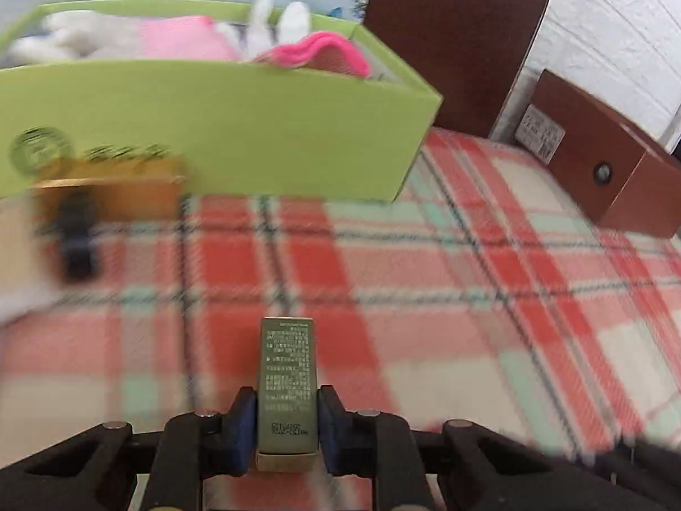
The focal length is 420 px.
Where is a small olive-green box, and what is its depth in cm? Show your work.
Location: (288, 390)
Edge pixels: (256, 394), (316, 395)
Size in pixels = √((316 − 256)² + (395 − 394)²) = 60 px
Real size ≈ 2.0 cm
Distance from the camera = focal length × real size ÷ size in pixels = 420 × 2.0 ÷ 60 = 14.0 cm
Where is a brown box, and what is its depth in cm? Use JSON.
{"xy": [612, 160], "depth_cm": 32.1}
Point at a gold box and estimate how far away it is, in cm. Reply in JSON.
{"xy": [124, 190], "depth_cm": 20.2}
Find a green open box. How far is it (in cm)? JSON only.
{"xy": [196, 132], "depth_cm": 20.8}
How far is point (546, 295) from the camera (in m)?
0.268
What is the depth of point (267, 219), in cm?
24.5
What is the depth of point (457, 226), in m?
0.290
